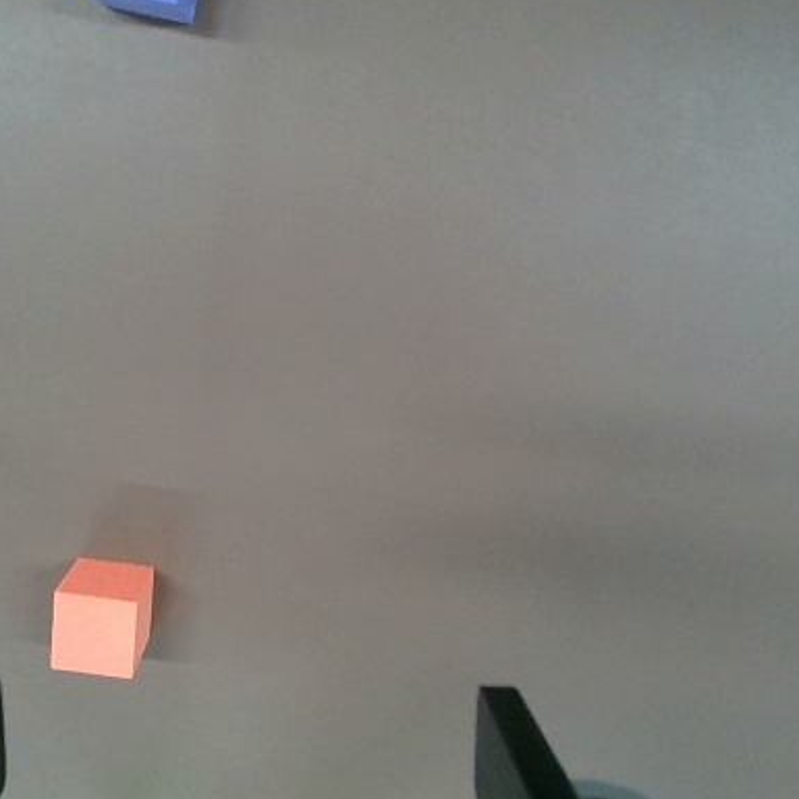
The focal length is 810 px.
Query: Estimate depth: the orange block located at (102, 596). Answer in cm. Digits only.
Result: 57.3
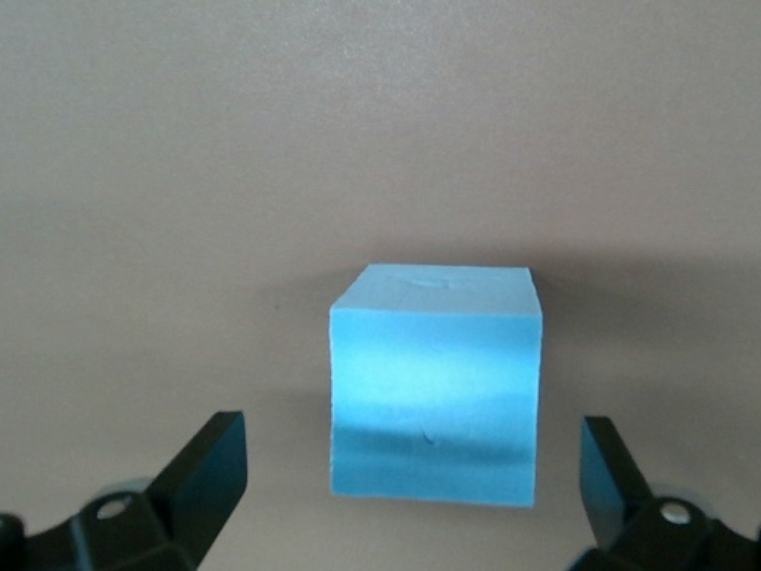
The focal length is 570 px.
Query: Estimate depth: the blue block located at (433, 343). Answer in cm. Digits only.
Result: 15.5
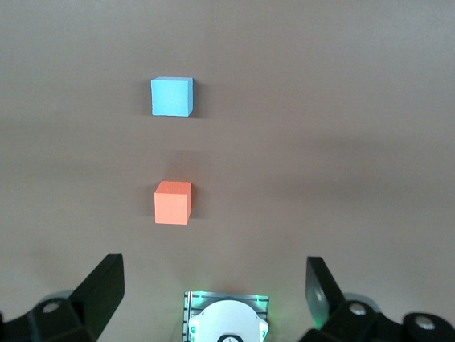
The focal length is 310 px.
Query: Estimate depth: the orange block located at (173, 195). Answer in cm. Digits only.
Result: 57.3
